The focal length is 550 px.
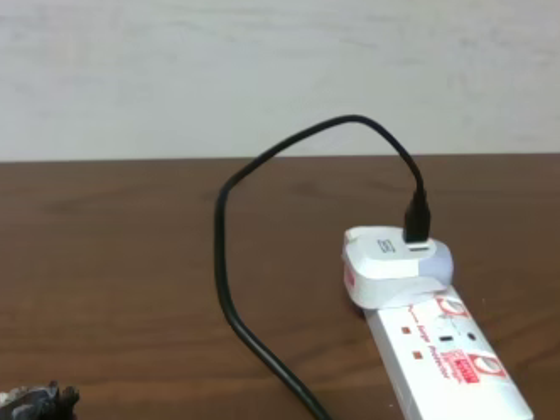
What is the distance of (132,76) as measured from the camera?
581mm

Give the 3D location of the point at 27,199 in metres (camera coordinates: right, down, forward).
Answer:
(-0.233, -0.009, 0.534)

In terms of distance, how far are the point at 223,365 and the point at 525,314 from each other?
0.219 m

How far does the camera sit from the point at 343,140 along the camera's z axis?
638mm

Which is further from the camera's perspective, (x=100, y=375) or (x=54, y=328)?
(x=54, y=328)

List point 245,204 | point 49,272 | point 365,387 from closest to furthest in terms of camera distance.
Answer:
point 365,387, point 49,272, point 245,204

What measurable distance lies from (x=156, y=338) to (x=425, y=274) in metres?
0.180

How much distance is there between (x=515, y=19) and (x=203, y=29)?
338mm

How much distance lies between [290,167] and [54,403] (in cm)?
52.4

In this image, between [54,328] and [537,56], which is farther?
[537,56]

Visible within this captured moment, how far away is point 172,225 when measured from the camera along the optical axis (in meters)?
0.494

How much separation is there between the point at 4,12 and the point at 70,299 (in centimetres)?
30.5

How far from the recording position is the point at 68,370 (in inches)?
13.23

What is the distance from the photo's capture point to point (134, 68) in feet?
1.896

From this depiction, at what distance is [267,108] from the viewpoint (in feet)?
2.007

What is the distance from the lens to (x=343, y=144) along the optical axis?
640 mm

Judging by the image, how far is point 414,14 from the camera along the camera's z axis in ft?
1.894

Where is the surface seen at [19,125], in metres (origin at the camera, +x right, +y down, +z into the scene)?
(-0.266, -0.086, 0.594)

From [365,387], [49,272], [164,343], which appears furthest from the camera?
[49,272]

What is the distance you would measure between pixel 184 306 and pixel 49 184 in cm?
25.4

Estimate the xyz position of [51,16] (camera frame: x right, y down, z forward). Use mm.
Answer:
(-214, -183, 548)

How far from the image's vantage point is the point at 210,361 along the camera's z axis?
0.341 m

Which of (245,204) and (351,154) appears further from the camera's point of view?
(351,154)
